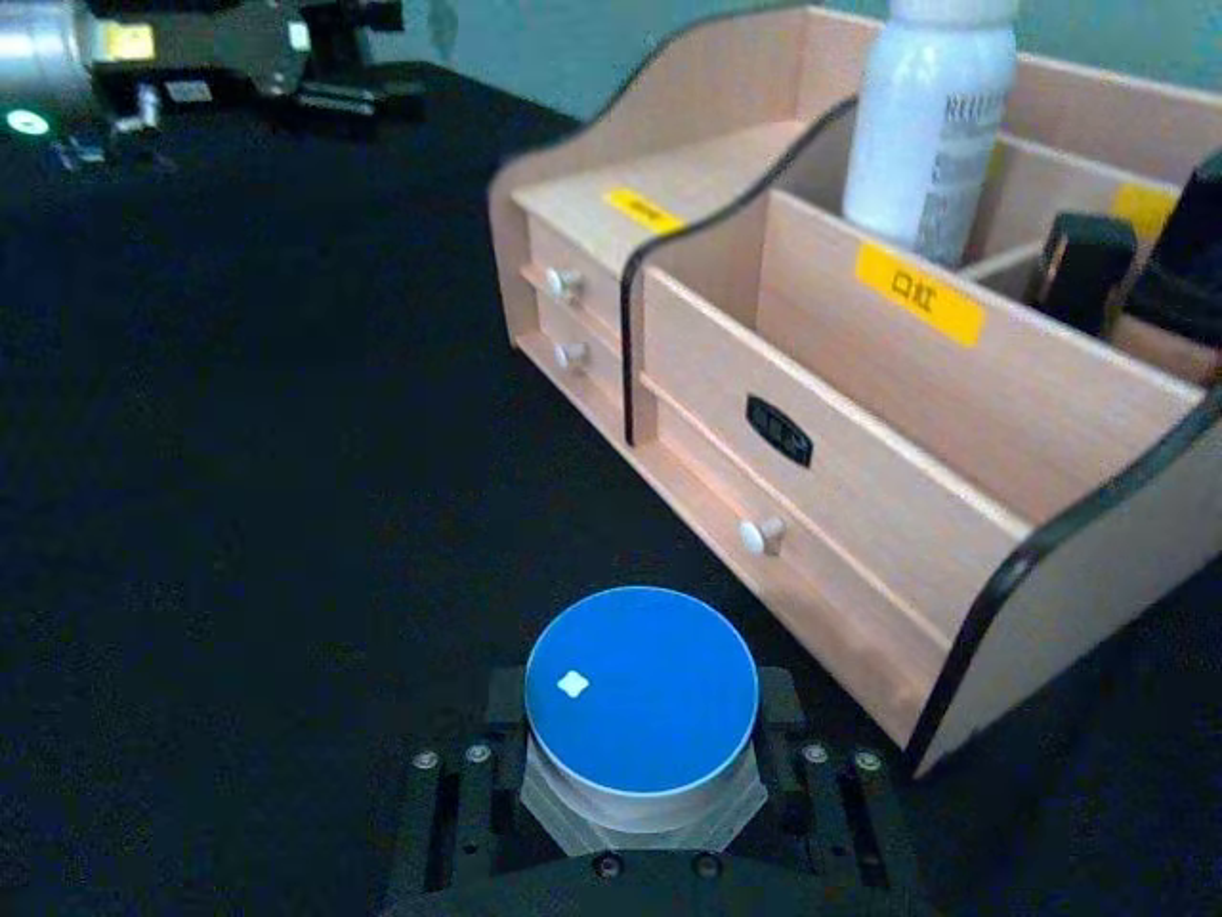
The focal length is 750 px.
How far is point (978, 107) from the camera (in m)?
0.22
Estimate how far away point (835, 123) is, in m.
0.28
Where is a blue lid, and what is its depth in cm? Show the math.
Pixel: (642, 682)
Edges: (526, 690), (757, 690)
Span in the image = 757 − 526 = 231 px
Physical span ≈ 4.6 cm
Depth = focal length × physical span ÷ span in the image = 750 × 4.6 ÷ 231 = 14.9 cm
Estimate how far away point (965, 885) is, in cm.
19.7
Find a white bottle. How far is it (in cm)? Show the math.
Pixel: (944, 58)
Edges: (861, 98), (995, 136)
Span in the image = √((995 − 861)² + (136 − 98)²) = 139 px
Physical span ≈ 4.3 cm
Depth = focal length × physical span ÷ span in the image = 750 × 4.3 ÷ 139 = 23.2 cm
